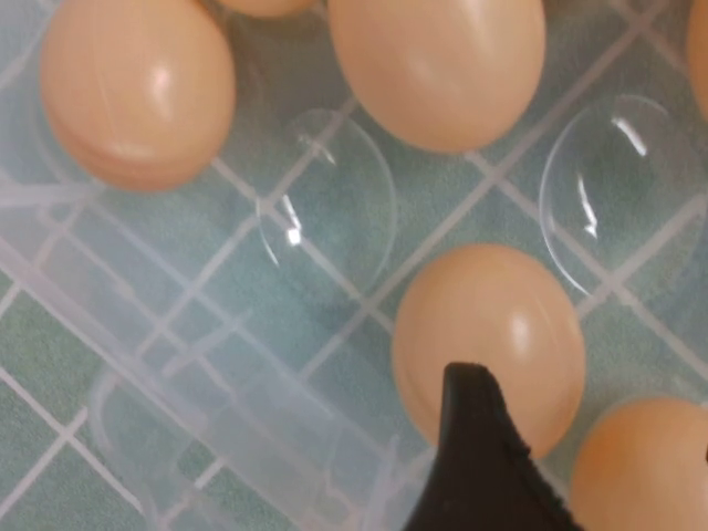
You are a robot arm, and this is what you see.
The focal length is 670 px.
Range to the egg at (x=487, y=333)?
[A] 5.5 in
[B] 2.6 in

[A]

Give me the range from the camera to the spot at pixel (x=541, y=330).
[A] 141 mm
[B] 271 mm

[A]

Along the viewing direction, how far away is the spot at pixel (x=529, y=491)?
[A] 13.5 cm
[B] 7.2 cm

[B]

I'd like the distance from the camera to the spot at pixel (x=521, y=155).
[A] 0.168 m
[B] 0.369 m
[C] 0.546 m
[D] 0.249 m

[A]

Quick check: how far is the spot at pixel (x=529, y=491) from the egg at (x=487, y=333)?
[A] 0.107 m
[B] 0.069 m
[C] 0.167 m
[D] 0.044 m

[B]

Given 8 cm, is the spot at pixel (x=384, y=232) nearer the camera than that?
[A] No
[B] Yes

[A]

